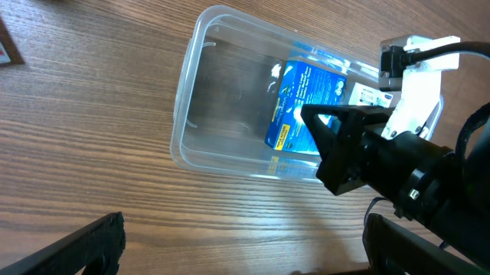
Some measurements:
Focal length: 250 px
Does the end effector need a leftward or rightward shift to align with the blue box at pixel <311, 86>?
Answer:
The answer is right.
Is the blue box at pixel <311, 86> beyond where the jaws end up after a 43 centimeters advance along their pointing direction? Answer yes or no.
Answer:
No
